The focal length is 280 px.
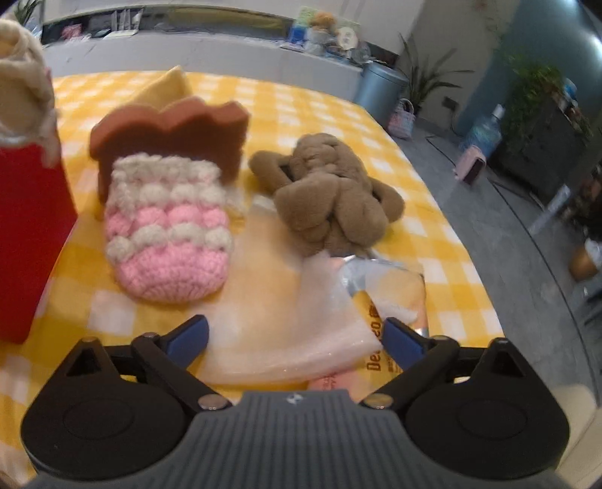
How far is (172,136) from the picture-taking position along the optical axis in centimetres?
14.6

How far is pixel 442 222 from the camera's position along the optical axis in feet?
0.864

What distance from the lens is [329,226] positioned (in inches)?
6.60

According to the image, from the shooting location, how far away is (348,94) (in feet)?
4.564

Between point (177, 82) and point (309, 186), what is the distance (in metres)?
0.122

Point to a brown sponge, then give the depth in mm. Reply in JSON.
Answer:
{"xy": [173, 131], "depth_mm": 144}

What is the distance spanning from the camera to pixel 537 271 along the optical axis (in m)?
1.076

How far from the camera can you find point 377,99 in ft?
4.078

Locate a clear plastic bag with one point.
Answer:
(285, 320)

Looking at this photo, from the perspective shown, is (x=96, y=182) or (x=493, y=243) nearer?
(x=96, y=182)

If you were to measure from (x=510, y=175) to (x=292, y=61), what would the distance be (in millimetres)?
2036

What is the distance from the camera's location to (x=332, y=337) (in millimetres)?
127

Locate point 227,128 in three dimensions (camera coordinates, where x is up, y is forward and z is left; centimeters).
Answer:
(8.0, 16.6, 4.6)

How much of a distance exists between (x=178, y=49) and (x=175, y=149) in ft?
4.742

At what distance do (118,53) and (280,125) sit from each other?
147.8 cm

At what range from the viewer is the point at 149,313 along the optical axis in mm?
130

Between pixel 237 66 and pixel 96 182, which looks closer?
pixel 96 182

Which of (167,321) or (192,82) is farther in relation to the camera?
(192,82)

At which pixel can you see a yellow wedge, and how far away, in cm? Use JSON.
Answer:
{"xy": [165, 87], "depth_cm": 15.5}

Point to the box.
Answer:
(29, 240)

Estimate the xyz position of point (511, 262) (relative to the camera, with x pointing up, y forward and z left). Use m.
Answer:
(-0.042, 1.019, -0.973)
